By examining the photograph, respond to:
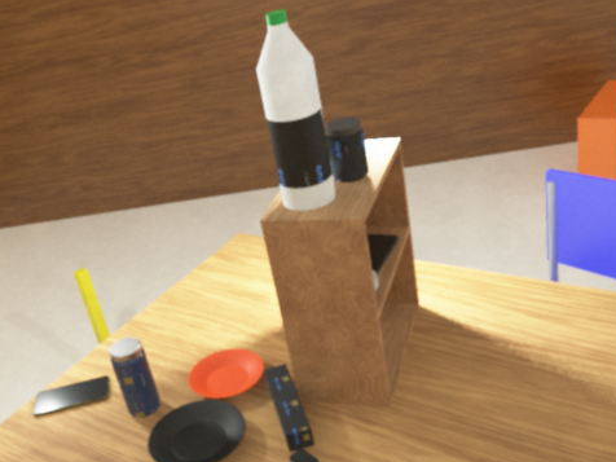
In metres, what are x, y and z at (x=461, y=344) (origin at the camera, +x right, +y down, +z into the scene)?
(0.290, 0.219, 1.456)

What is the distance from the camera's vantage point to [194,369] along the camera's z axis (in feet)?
4.85

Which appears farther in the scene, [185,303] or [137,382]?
[185,303]

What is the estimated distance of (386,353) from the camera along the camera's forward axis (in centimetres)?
144.3

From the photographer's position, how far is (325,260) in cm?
120.9

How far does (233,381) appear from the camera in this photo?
57.17 inches

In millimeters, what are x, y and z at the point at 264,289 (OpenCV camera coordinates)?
(-104, 140, 1753)

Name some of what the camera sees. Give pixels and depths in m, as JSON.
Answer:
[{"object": "plate", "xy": [196, 435], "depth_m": 1.327}, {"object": "bottle", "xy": [294, 118], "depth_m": 1.143}]

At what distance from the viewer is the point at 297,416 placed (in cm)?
128.3

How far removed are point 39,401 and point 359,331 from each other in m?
0.70

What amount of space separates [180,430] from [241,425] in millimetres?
123

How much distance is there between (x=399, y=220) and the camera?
1.50 metres

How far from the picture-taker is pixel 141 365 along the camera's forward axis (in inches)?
53.29

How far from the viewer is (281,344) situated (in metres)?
1.54

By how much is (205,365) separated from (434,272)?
562 mm

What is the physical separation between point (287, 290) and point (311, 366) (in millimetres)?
163
